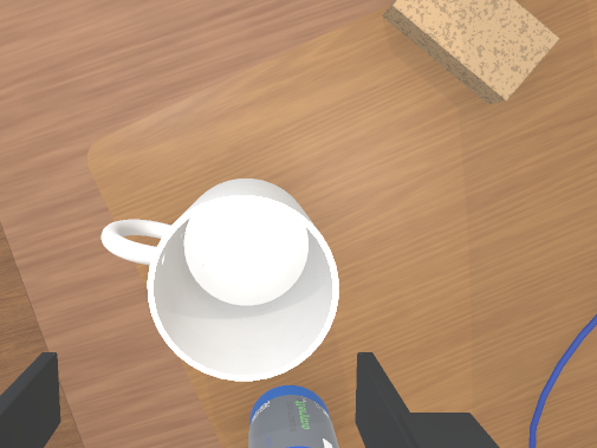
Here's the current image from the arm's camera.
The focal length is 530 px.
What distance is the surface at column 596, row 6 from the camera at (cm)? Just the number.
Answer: 35.7
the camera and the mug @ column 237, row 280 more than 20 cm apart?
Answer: Yes
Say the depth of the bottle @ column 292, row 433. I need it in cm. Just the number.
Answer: 31.7
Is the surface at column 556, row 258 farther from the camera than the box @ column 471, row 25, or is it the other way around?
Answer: surface at column 556, row 258
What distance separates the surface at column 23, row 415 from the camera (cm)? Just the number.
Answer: 11.6
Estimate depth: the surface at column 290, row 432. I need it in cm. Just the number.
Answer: 31.9
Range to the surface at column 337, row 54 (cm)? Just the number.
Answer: 34.8
